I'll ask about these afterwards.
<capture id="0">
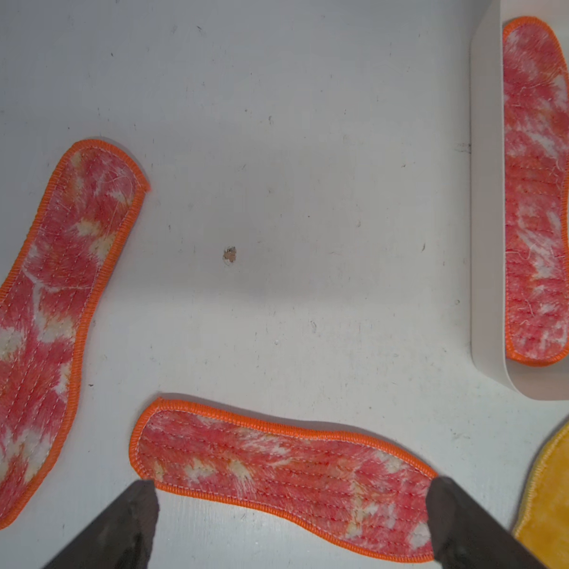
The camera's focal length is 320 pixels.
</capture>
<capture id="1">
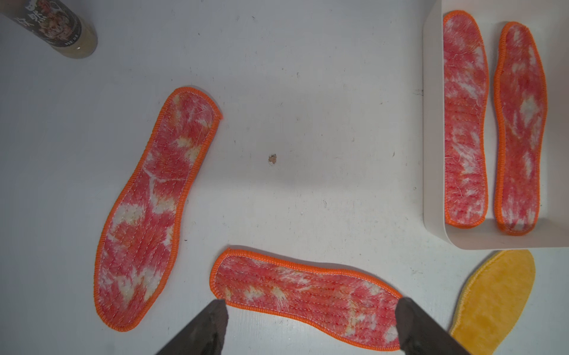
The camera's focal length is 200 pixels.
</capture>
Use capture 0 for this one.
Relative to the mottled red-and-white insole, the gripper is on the right.
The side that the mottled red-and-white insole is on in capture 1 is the left.
